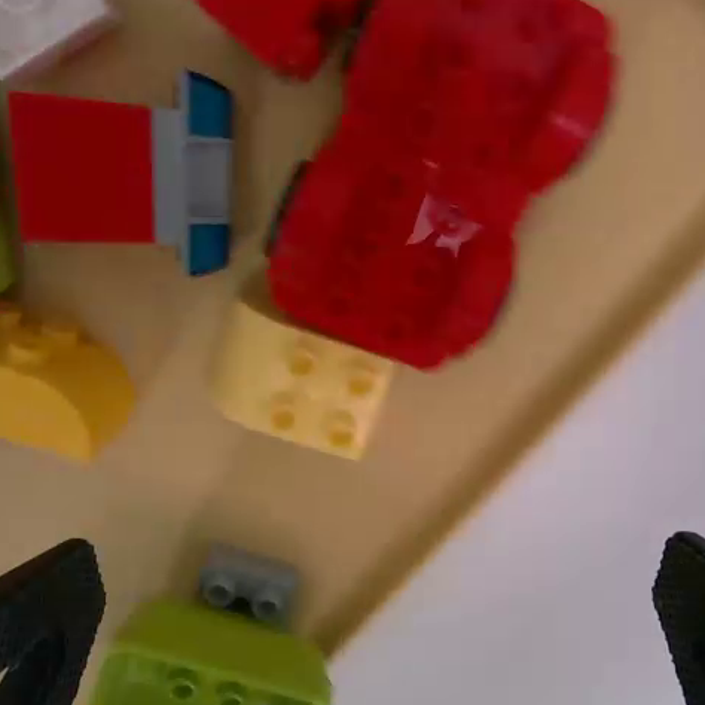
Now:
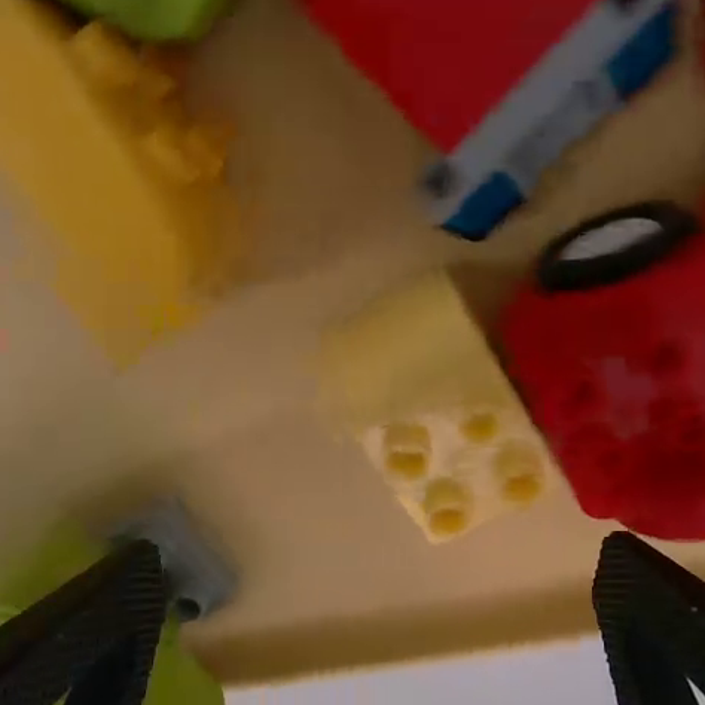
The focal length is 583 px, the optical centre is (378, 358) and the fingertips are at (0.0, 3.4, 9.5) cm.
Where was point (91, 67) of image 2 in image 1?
out of view
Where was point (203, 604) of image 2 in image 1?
[276, 601]
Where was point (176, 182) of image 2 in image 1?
[40, 365]
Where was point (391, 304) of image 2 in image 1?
[223, 339]
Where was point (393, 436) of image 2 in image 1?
[268, 411]
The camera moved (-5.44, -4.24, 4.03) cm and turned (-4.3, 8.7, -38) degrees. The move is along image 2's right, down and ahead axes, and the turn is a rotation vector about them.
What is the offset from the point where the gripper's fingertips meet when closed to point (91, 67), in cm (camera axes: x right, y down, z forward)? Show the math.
Match in image 1: out of view, so can't triangulate
Depth ≈ 8.6 cm
Right of the camera = (x - centre x) * depth / focal length = (91 - 378) * 8.6 / 583 = -4.2 cm
Down from the camera = (y - centre y) * depth / focal length = (67 - 358) * 8.6 / 583 = -4.3 cm
From the fingertips = (right, down, depth) - fingertips = (-4.2, -4.3, 8.6) - (0.0, 3.4, 9.5) = (-4.2, -7.7, -0.9) cm
Would the fingertips close on that exact spot? no
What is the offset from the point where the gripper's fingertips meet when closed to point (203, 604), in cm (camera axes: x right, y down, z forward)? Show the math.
Match in image 1: (276, 601)
Lens distortion: small
Without the rotation = (276, 601) rotated by (4.3, -8.7, 38) degrees = (70, 420)
Shift in y = 420 - 604 = -184 px
Pixels from centre = 420 - 358 = 62 px
Depth = (focal length * move down - pixels from centre * move ahead) / shift = (583 * (-4.24) - 62 * 4.03) / (-184) = (-2471.92 - 249.86) / (-184) = -2721.78 / (-184) = 14.8 cm
Right of the camera = (x - centre x) * depth / focal length = (203 - 378) * 14.8 / 583 = -4.4 cm
Down from the camera = (y - centre y) * depth / focal length = (604 - 358) * 14.8 / 583 = 6.2 cm
From the fingertips = (right, down, depth) - fingertips = (-4.4, 6.2, 14.8) - (0.0, 3.4, 9.5) = (-4.4, 2.8, 5.3) cm
Would the fingertips close on that exact spot? no
